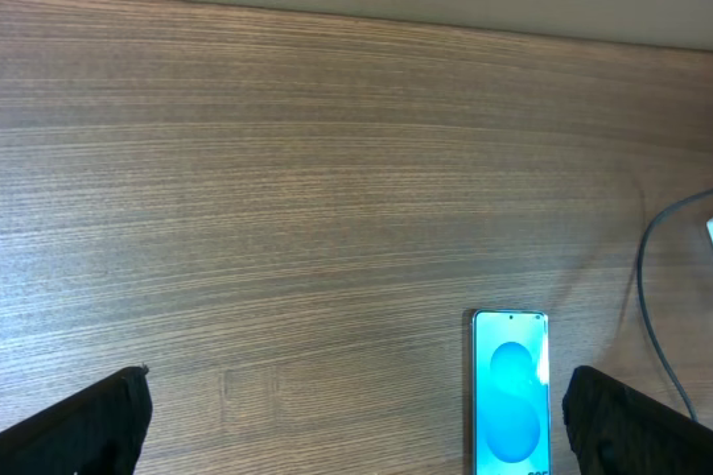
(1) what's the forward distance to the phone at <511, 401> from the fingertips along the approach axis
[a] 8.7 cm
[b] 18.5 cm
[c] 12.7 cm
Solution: b
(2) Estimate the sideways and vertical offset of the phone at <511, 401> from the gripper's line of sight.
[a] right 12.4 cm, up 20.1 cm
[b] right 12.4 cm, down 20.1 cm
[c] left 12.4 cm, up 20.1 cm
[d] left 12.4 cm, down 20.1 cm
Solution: b
